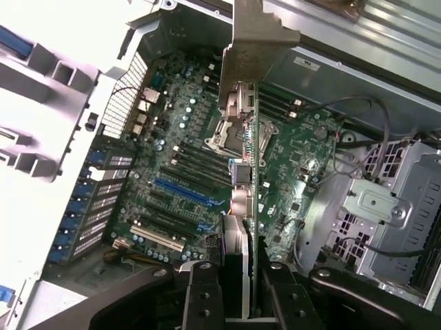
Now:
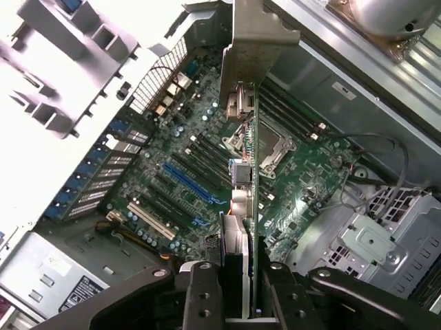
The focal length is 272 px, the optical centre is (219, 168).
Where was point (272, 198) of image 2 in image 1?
[268, 185]
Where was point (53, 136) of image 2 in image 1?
[41, 182]
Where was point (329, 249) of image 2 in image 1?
[337, 219]
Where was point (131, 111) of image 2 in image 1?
[107, 138]
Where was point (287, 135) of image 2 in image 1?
[266, 120]
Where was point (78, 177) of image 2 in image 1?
[72, 215]
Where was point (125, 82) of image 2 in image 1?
[91, 113]
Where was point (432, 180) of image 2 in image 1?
[418, 126]
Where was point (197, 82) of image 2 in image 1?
[165, 92]
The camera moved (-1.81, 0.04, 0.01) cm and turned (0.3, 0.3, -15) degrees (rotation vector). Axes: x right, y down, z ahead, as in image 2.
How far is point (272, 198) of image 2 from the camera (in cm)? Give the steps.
Same point in image 1: (268, 185)
Lens distortion: small
With the camera's turn undone = (268, 185) rotated by (-0.3, -0.3, 15) degrees = (260, 198)
Shift in x = 260 − 272 = -12 px
Pixels from centre = 260 − 219 = 41 px
Depth = (focal length × move right − pixels from centre × move ahead) ÷ shift = (272 × (-1.81) − 41 × 0.01) ÷ (-12) = (-492.32 − 0.41) ÷ (-12) = -492.73 ÷ (-12) = 41.1 cm
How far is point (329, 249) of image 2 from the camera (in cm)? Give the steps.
Same point in image 1: (337, 219)
Lens distortion: small
With the camera's turn undone = (337, 219) rotated by (-0.3, -0.3, 15) degrees = (318, 249)
Shift in x = 318 − 329 = -11 px
Pixels from centre = 318 − 219 = 99 px
Depth = (focal length × move right − pixels from centre × move ahead) ÷ shift = (272 × (-1.81) − 99 × 0.01) ÷ (-11) = (-492.32 − 0.99) ÷ (-11) = -493.31 ÷ (-11) = 44.8 cm
